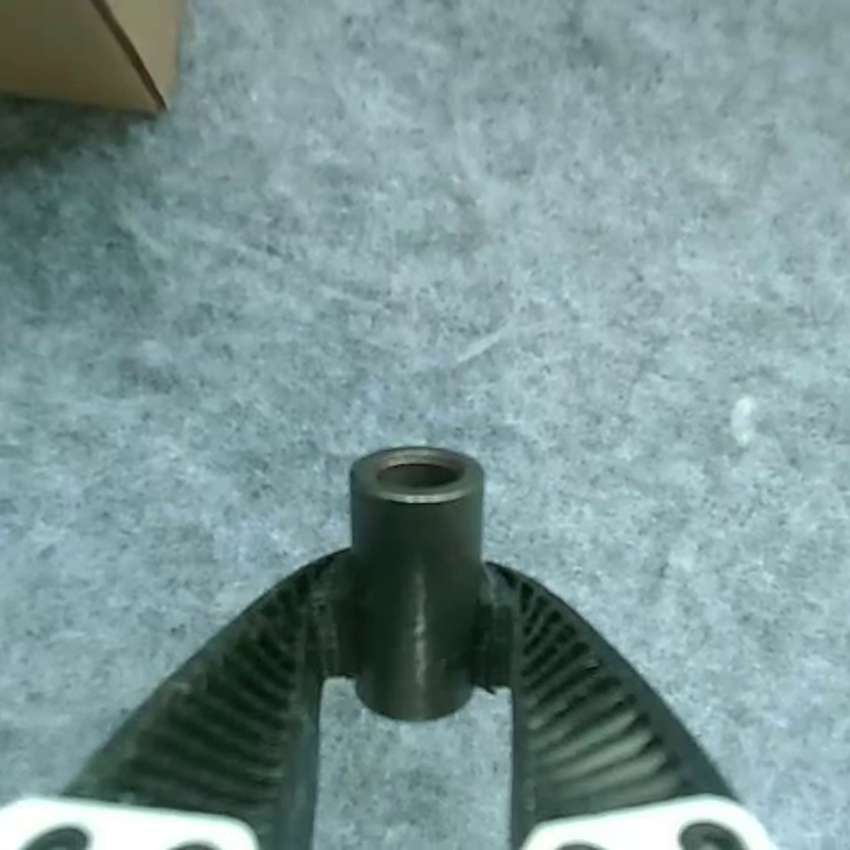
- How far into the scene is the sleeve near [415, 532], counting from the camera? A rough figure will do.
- That's 10 cm.
